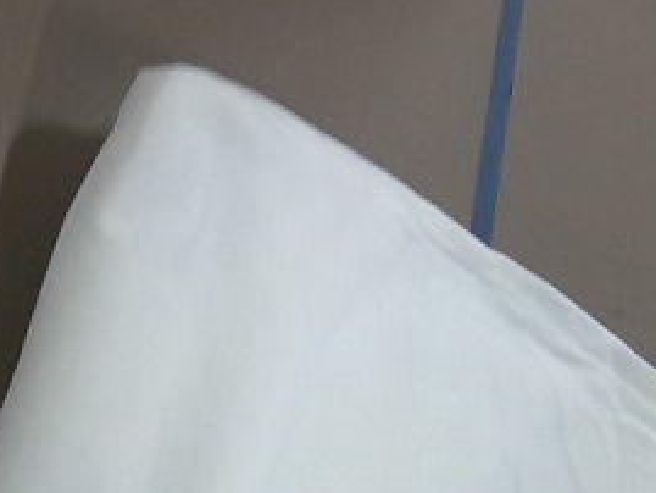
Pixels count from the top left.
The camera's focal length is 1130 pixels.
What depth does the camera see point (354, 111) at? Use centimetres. Approximately 33 cm.
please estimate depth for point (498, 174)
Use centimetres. That's 37 cm.
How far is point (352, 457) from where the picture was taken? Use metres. 0.30 m, roughly.
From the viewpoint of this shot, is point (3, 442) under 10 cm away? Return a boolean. False
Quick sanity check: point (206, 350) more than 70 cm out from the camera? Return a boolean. False
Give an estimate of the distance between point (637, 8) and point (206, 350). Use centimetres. Straight line: 25 cm.
